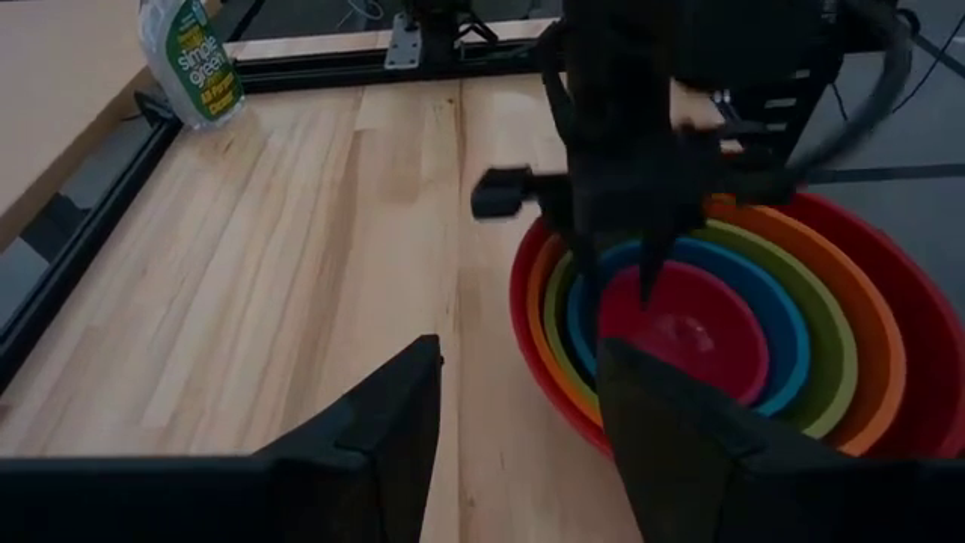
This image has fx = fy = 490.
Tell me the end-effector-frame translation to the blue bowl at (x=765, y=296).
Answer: 7.5 in right, 3.1 in down, 9.0 in forward.
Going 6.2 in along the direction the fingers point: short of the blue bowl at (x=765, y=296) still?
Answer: Yep.
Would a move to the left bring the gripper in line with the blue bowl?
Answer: Nope.
